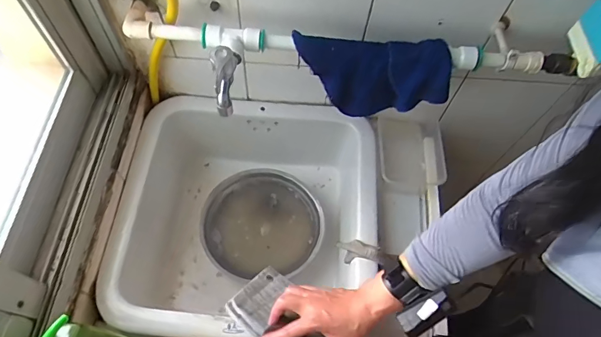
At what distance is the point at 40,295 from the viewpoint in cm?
53.9

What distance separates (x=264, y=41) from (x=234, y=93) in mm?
257

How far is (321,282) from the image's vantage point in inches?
34.85

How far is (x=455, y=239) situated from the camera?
0.494 metres

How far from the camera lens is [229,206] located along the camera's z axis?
2.802ft

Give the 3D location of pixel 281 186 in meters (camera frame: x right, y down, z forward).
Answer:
(-0.043, 0.041, 0.903)

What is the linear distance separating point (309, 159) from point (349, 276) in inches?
10.99

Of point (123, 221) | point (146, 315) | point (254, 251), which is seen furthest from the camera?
point (254, 251)

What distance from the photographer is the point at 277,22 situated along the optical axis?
0.638 metres

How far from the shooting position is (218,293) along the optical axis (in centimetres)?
81.2

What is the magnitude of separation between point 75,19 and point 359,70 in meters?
0.446

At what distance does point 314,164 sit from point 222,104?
0.435 meters

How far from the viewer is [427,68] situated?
61.1 centimetres

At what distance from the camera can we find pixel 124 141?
71.8 cm

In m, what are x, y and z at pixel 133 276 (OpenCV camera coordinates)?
(-0.308, 0.200, 0.744)

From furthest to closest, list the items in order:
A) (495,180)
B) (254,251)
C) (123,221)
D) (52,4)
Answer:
(254,251), (123,221), (52,4), (495,180)

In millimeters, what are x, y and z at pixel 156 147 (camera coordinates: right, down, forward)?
(-289, -42, 810)

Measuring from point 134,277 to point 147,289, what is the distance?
3.4cm

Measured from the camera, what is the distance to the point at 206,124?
0.850m

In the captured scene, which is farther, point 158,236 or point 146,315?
point 158,236

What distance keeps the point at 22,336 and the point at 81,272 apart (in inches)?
4.48

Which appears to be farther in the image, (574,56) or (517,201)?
(574,56)

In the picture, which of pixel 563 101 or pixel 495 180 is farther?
pixel 563 101
